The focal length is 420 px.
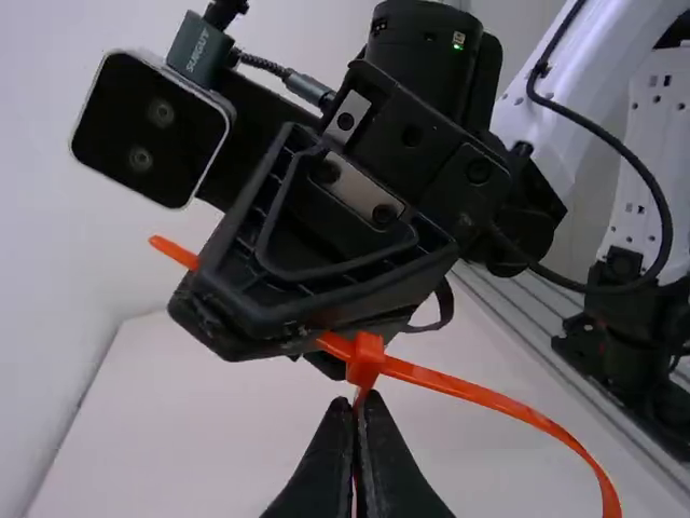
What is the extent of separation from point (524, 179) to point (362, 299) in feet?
0.622

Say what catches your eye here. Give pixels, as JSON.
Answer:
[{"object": "strap", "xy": [506, 409]}]

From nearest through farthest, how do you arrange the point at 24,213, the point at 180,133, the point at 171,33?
the point at 180,133 < the point at 24,213 < the point at 171,33

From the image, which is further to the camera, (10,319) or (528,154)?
(10,319)

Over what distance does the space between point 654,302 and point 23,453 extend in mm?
742

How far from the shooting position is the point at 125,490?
1.644 ft

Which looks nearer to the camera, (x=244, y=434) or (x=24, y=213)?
(x=244, y=434)

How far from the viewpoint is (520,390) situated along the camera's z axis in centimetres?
54.2

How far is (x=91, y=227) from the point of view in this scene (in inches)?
31.56

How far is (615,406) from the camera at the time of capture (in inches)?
18.47

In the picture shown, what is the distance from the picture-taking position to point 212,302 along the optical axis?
6.8 cm

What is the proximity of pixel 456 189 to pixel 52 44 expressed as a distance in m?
0.819

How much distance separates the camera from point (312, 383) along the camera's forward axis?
619mm

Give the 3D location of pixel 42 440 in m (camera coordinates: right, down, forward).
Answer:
(-0.428, 0.244, 0.573)

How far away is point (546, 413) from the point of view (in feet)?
1.645

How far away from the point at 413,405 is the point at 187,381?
36.5cm

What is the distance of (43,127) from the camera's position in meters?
0.710

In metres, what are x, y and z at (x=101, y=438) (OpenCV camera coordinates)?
(-0.355, 0.247, 0.586)
